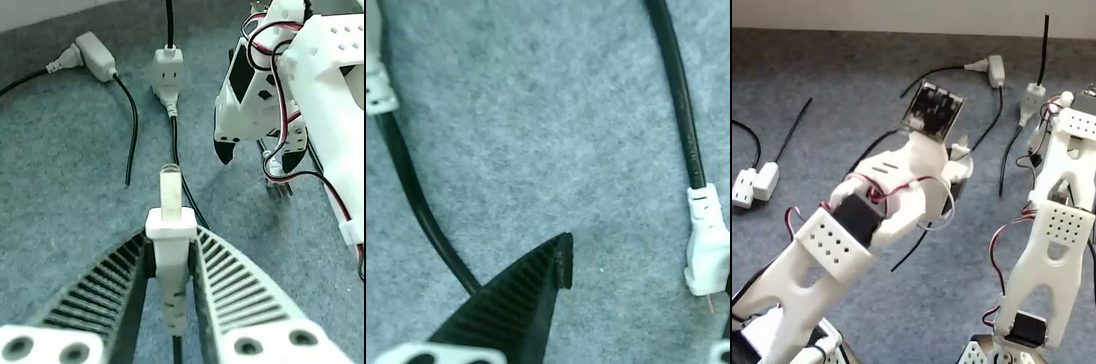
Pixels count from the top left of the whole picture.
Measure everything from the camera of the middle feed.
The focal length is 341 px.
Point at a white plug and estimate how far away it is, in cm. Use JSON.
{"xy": [708, 246], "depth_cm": 12.3}
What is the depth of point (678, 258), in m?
0.14
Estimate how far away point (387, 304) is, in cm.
14.8
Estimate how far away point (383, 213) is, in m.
0.13
